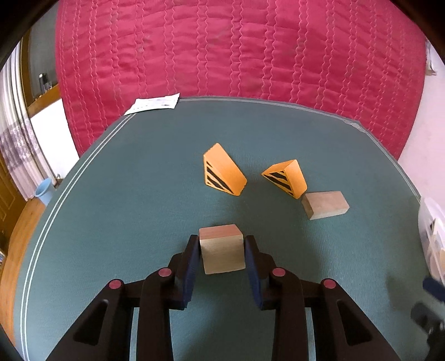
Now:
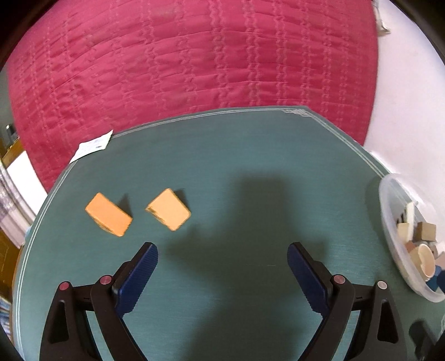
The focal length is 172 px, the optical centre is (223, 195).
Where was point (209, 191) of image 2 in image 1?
[313, 173]
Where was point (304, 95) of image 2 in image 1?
[358, 112]
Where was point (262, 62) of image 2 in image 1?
[332, 72]
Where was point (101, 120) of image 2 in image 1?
[166, 81]
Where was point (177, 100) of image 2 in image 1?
[252, 83]
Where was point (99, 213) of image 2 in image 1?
[217, 166]
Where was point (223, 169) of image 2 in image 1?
[317, 158]
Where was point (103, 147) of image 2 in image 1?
[172, 106]
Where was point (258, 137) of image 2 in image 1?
[333, 139]
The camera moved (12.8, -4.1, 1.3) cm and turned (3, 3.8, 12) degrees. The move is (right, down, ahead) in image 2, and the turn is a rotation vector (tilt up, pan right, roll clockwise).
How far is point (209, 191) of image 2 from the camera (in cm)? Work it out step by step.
Same point in image 1: (313, 173)
Lens distortion: too large to triangulate
Depth by eye ≈ 22.7 cm
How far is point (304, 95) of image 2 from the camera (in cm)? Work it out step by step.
Same point in image 1: (358, 112)
Lens distortion: too large to triangulate
Depth by eye ≈ 49.8 cm
